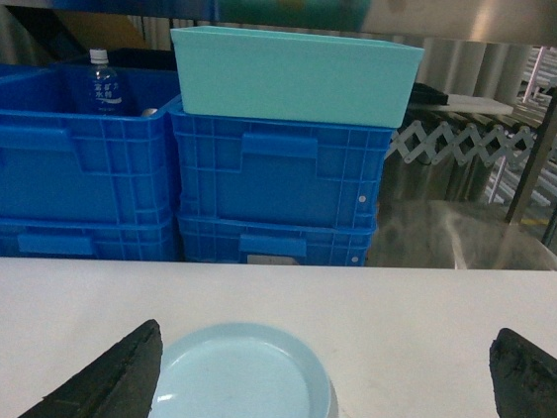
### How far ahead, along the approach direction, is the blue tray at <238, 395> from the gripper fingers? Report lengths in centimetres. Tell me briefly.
18.6 cm from the fingertips.

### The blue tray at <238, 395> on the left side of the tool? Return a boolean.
true

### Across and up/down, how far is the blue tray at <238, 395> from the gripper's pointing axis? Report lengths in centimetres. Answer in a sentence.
The gripper should go 6.3 cm left and 25.2 cm down.

